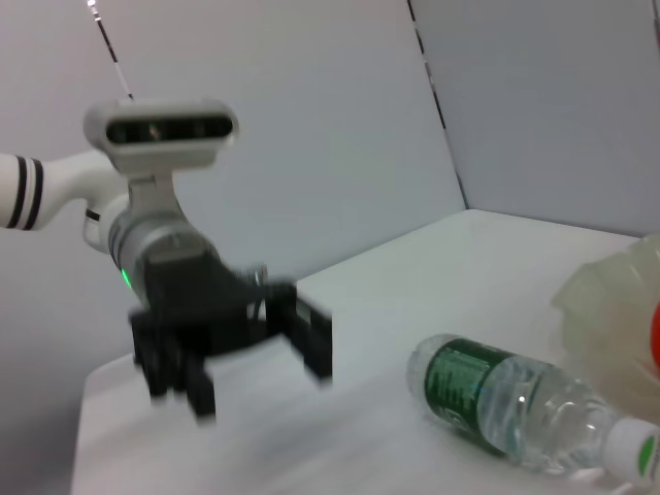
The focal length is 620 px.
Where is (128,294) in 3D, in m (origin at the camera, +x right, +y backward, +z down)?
(-0.278, -0.838, 0.061)

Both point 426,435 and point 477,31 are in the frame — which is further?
point 477,31

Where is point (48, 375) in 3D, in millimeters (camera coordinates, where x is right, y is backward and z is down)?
(-377, -826, 166)

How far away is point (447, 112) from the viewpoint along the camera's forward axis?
89.9 cm

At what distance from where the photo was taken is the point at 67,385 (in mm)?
835

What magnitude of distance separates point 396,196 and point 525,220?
0.627 feet

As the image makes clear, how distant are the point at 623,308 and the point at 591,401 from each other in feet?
0.48

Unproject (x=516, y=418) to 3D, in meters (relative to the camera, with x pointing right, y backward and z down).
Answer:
(0.105, -0.369, 0.099)

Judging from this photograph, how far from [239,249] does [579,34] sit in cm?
49.7

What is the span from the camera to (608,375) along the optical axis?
444 mm

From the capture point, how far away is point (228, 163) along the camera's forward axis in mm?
842

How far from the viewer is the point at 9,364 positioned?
2.651 feet

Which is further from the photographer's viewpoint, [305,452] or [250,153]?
[250,153]

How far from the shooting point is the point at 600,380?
1.451 feet

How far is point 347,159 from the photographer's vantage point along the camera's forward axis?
0.89 metres

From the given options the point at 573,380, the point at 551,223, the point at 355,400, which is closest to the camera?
the point at 573,380

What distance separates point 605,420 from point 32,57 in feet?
2.38

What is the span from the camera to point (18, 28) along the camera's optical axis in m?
0.74

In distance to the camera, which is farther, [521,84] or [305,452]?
[521,84]

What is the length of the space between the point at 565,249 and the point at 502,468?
14.14 inches

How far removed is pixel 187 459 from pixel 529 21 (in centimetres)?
55.5

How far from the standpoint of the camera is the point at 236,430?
0.54m

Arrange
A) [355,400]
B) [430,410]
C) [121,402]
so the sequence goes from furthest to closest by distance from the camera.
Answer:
[121,402] > [355,400] > [430,410]
